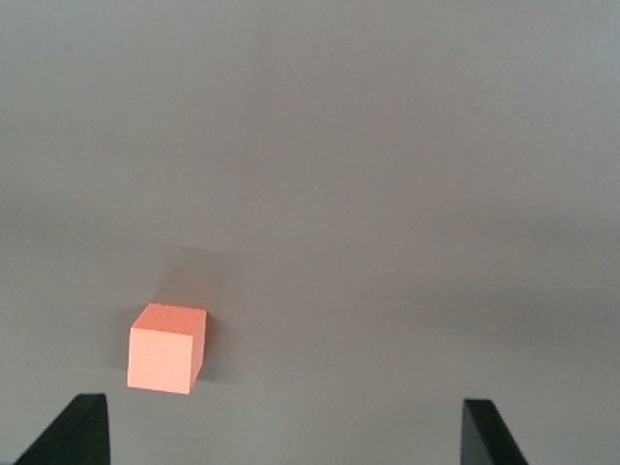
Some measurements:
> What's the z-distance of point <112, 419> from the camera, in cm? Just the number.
67.7
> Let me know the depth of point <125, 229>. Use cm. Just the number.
60.8
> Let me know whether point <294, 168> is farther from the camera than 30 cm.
Yes.
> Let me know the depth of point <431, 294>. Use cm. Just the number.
61.4
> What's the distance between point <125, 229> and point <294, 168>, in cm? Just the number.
18.2
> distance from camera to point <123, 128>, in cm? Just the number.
57.7
